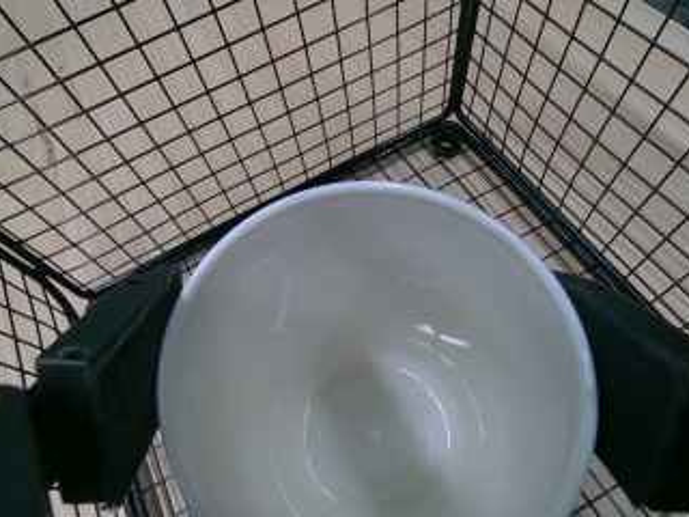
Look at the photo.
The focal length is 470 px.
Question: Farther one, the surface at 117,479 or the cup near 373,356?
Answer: The cup near 373,356.

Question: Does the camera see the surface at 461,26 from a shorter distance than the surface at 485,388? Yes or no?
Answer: No.

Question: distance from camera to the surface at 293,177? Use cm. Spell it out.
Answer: Twenty-three centimetres.

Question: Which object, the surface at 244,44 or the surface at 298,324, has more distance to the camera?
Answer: The surface at 244,44.

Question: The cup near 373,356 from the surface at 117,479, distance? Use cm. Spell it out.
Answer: Six centimetres.

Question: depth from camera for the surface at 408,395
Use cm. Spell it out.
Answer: Eleven centimetres.

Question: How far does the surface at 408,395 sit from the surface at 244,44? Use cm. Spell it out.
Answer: Twenty-six centimetres.

